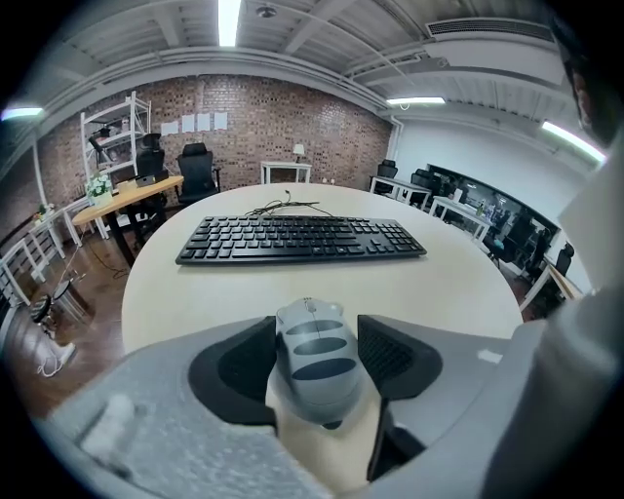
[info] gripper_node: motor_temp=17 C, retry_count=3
Input: I'd like the distance from the camera to the surface at column 319, row 145. [centimeters] Just the number.
Output: 282.8
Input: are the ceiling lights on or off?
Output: the ceiling lights are on.
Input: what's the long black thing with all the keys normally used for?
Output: it's a keyboard, used for typing on a computer.
Input: Is the surface at column 410, row 207 or is the keyboard at column 301, row 238 the farther one from the camera?
Output: surface at column 410, row 207
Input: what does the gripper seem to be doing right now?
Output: it seems to be picking up or placing a computer mouse on the table.
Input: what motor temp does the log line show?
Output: the log shows a motor temp of 17 c.
Input: What's farther from the viewpoint: the surface at column 292, row 142 or the surface at column 213, row 268?
Output: surface at column 292, row 142
